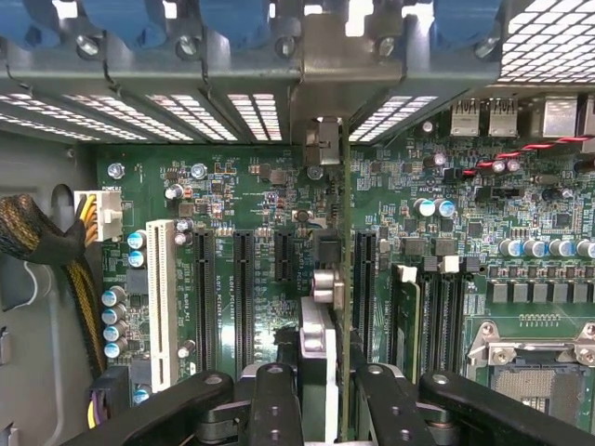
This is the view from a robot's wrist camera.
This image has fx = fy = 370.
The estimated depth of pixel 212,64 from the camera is 7.5 cm.
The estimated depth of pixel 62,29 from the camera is 7.2 cm.
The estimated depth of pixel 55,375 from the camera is 16.4 cm.
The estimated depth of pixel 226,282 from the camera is 19.0 cm.
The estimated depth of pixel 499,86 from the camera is 14.7 cm.
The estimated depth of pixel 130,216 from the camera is 18.6 cm.
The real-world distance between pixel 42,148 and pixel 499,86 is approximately 19.2 cm.
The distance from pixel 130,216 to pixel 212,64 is 13.3 cm.
